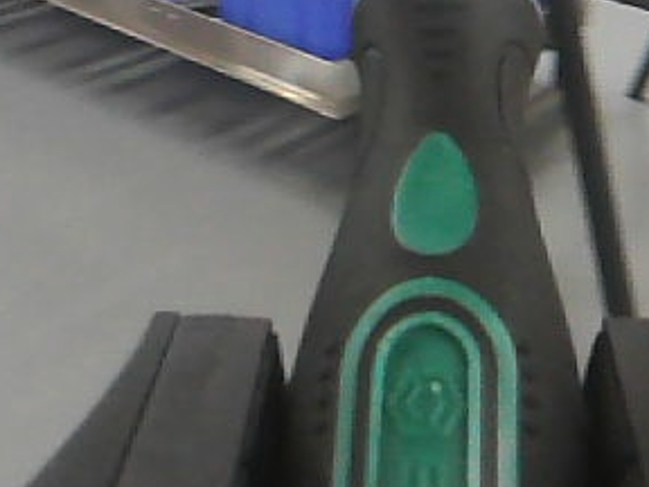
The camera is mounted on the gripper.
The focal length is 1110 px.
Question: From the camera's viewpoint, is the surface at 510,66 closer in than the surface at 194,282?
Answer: Yes

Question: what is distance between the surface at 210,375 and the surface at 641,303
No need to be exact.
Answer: Roughly 192 cm

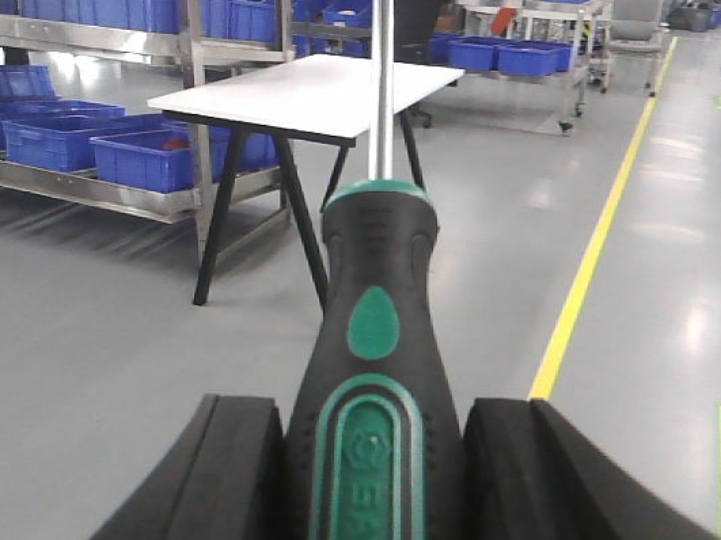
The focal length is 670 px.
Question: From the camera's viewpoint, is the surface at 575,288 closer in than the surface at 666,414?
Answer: No

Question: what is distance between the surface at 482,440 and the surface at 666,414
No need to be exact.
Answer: Roughly 202 cm

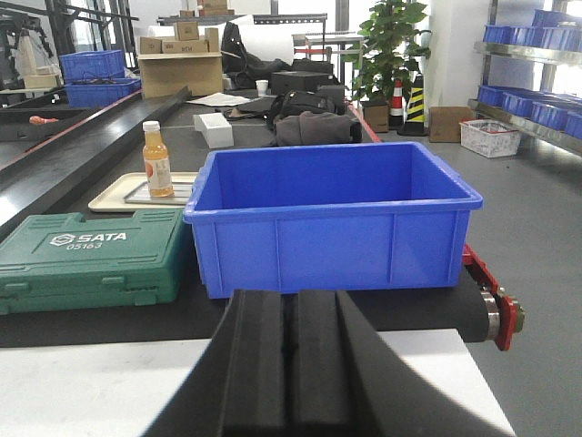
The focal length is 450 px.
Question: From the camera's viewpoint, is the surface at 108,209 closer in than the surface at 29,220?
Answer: No

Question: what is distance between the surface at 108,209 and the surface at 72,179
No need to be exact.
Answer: Roughly 15 cm

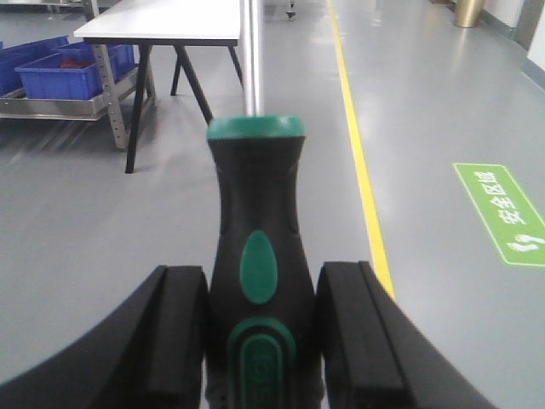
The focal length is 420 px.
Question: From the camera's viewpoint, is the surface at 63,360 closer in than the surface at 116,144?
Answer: Yes

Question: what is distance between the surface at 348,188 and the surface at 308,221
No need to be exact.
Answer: Roughly 32 cm

